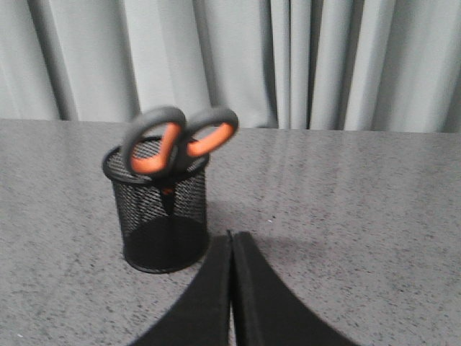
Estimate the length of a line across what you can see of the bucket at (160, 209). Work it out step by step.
Actual span ~ 7.3 cm
Edges: (117, 209), (206, 209)
Span in pixels = 206 - 117 = 89 px
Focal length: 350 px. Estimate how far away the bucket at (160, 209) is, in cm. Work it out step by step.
Distance from the camera = focal length * actual span / span in pixels = 350 * 7.3 / 89 = 28.7 cm
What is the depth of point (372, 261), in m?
0.318
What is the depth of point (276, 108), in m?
0.626
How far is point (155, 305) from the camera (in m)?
0.278
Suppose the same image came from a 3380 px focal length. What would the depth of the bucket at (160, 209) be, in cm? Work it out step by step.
Distance from the camera = focal length * actual span / span in pixels = 3380 * 7.3 / 89 = 277.2 cm
